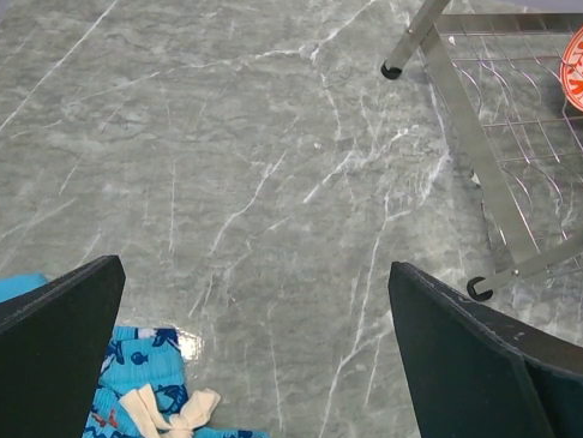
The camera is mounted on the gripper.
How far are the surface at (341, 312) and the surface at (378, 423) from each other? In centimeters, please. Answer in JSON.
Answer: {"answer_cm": 9.3}
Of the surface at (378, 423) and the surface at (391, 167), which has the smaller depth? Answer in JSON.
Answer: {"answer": "surface at (378, 423)"}
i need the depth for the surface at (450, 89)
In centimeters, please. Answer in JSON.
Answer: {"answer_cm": 47.5}
